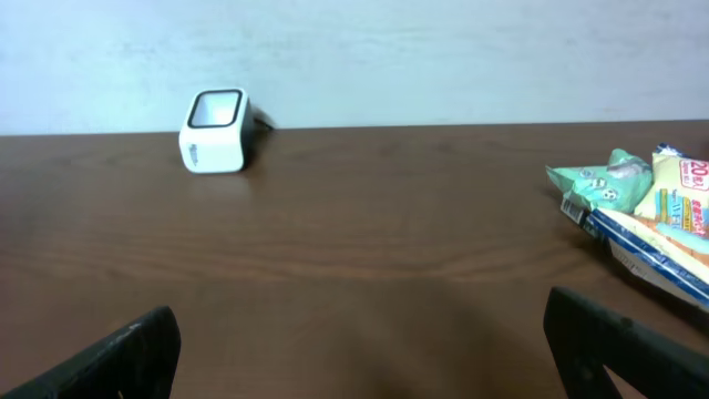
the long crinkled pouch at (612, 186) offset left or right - Right: 0.265 meters.
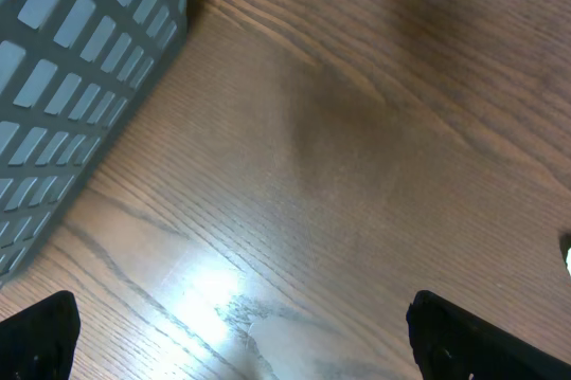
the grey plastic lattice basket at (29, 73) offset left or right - Left: 0.099 meters.
